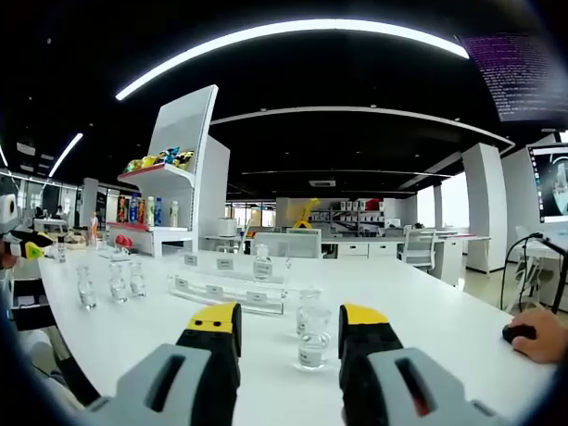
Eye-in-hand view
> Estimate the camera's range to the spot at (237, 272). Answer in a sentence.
The spot at (237, 272) sits about 475 mm away.
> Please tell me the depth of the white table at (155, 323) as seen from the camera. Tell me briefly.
Maybe 278 mm.
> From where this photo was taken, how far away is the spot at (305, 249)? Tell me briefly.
1266 mm.
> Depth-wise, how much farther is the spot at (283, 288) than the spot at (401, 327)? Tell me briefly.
151 mm more distance.
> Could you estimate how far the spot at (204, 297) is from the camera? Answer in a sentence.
The spot at (204, 297) sits about 437 mm away.
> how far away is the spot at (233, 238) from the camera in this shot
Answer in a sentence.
The camera is 2836 mm from the spot at (233, 238).
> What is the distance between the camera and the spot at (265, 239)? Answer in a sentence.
That's 1345 mm.
